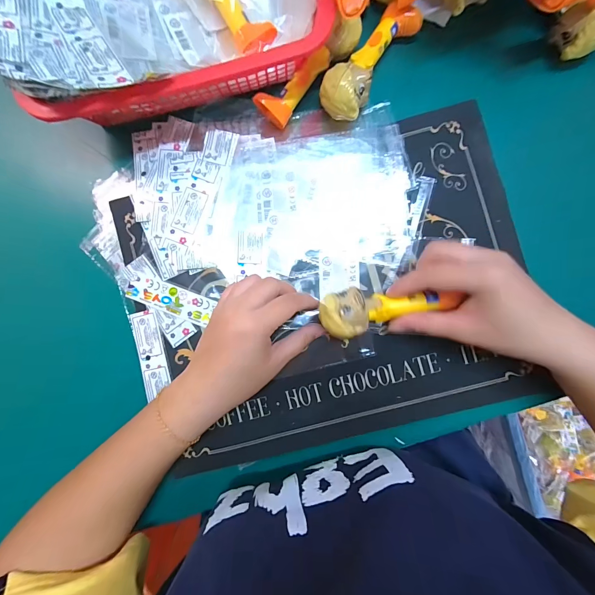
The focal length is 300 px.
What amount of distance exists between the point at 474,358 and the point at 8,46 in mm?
481

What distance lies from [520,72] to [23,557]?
657 mm

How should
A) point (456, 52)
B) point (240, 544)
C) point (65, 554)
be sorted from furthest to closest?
point (456, 52) > point (65, 554) > point (240, 544)

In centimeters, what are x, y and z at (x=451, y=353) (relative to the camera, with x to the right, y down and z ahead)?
(15.0, 5.5, 29.7)

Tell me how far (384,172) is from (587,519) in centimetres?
31.8

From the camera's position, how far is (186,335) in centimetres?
30.5

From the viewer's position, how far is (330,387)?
0.988ft

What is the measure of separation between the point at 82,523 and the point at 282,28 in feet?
1.573

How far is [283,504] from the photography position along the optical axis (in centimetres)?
23.0

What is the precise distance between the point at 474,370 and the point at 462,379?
0.57 inches

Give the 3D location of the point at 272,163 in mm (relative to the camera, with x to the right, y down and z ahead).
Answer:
(-27, -140, 303)

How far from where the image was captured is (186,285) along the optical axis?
306 millimetres

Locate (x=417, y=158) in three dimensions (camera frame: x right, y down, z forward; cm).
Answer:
(12.1, -14.1, 30.0)

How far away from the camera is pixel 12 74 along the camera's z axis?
8.79 inches

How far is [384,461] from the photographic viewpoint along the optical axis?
0.801 ft

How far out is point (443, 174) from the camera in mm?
299

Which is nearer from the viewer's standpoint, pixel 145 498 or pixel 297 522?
pixel 297 522

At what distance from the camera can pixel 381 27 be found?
0.936 feet

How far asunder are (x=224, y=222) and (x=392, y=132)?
19.4cm

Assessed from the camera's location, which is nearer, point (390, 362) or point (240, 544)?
point (240, 544)

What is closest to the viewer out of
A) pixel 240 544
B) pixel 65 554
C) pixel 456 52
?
pixel 240 544

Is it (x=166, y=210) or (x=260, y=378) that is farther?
(x=166, y=210)

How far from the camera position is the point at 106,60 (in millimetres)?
233
